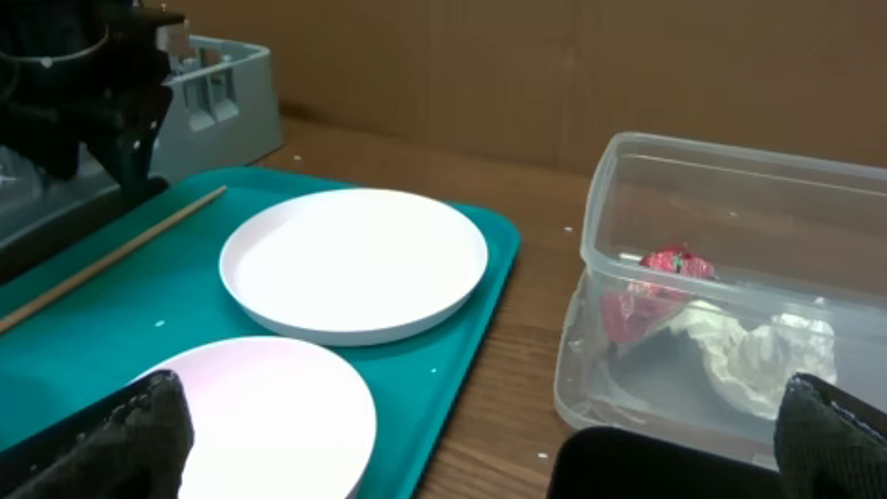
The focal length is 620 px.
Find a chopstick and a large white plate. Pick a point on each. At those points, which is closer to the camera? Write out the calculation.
Chopstick: at (23, 314), depth ≈ 38.2 cm
Large white plate: at (353, 266), depth ≈ 44.5 cm
Depths: 38.2 < 44.5
Closer: chopstick
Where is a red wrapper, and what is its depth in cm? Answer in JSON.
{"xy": [639, 306], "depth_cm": 30.3}
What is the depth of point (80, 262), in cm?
43.1
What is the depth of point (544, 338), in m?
0.396
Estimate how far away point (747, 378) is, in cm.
29.7
